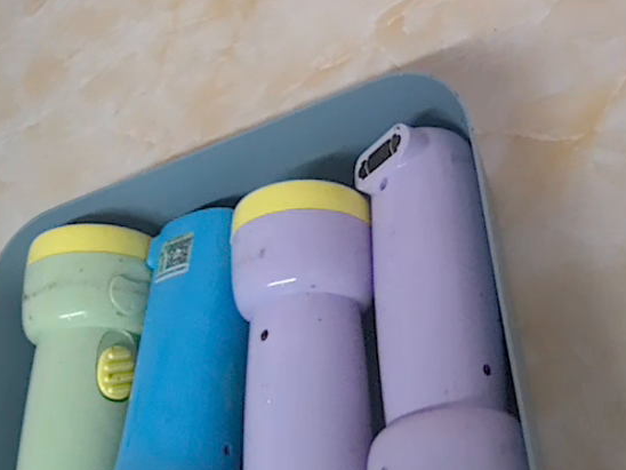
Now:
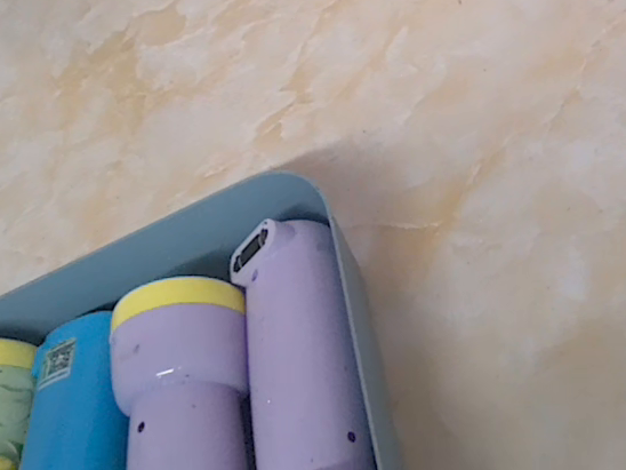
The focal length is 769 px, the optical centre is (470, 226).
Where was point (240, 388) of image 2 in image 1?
[364, 302]
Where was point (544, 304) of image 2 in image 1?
out of view
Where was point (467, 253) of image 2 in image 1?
[611, 172]
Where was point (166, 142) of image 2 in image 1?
[280, 29]
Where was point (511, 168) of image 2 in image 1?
out of view
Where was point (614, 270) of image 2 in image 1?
out of view
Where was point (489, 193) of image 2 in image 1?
out of view
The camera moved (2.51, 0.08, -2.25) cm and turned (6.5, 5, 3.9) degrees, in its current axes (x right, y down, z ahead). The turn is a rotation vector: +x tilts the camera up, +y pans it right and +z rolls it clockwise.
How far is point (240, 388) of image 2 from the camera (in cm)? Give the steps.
Match in image 1: (364, 302)
Lens distortion: small, but non-square pixels can throw off triangulation
Estimated depth ≈ 24.9 cm
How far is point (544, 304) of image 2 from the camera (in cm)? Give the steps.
Match in image 1: out of view, so can't triangulate
Estimated depth ≈ 26.2 cm
